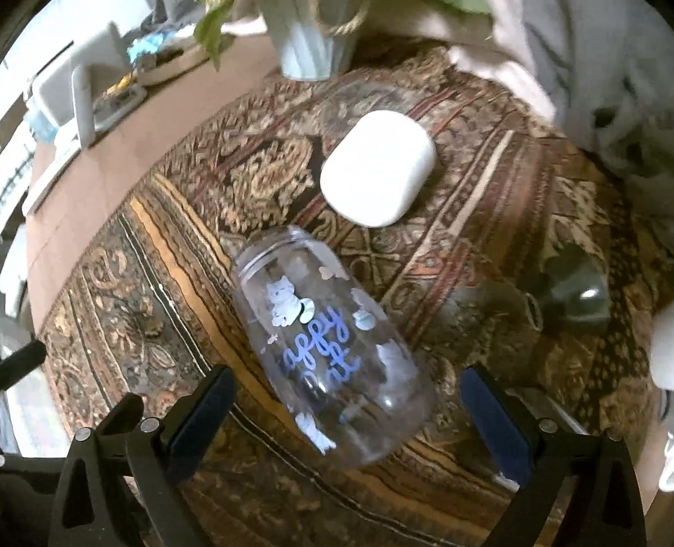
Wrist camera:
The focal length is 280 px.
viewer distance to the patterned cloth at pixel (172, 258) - 0.201 metres.
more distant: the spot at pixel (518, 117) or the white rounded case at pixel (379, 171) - The spot at pixel (518, 117).
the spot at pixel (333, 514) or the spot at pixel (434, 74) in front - The spot at pixel (333, 514).
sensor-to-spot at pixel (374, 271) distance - 0.196 metres.
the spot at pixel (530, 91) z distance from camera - 0.239 metres.
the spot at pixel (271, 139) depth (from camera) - 0.248 metres.
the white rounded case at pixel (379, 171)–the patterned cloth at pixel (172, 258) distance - 0.174 metres.
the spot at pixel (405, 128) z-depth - 0.165 metres.
